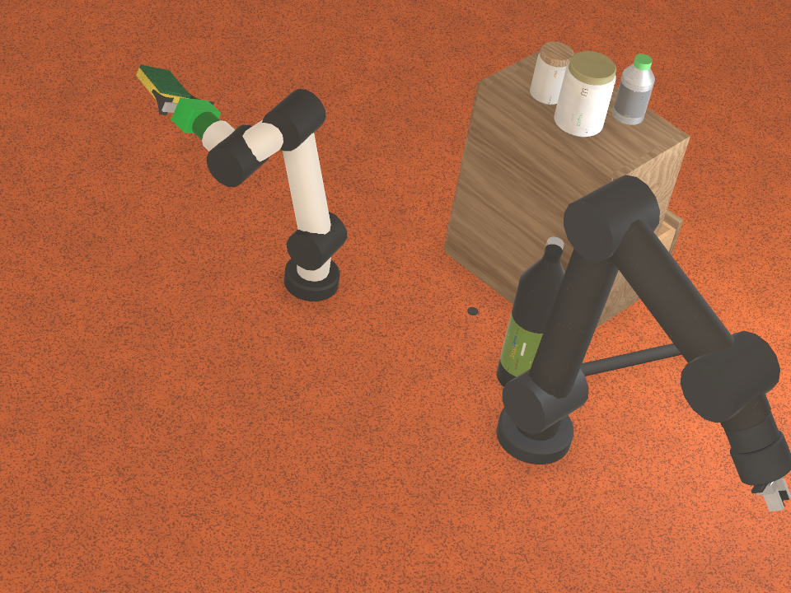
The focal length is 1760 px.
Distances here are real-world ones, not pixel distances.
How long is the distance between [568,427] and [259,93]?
106.9cm

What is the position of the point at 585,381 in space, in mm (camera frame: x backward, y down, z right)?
(-2987, 145, 322)

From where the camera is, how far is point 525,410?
296.7cm

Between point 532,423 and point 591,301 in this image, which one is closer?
point 591,301

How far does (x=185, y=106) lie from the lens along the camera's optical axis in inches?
122.36

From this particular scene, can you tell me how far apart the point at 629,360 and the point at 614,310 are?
133 mm

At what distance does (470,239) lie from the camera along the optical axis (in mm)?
3319

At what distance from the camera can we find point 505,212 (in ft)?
10.543

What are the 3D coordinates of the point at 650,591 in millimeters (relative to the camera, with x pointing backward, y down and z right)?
(-2864, 480, 415)

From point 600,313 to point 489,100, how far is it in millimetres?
504

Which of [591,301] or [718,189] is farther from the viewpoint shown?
[718,189]

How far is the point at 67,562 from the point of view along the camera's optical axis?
108.36 inches

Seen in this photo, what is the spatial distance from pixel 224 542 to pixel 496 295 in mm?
791

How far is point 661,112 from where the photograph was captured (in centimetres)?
381.2

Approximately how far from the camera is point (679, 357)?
326.8cm

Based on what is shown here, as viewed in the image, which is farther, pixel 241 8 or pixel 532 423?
pixel 241 8

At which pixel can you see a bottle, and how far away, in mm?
(634,91), 3042 mm

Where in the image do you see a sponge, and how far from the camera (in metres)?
(161,82), 3.174 metres

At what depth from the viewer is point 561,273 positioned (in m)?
2.985
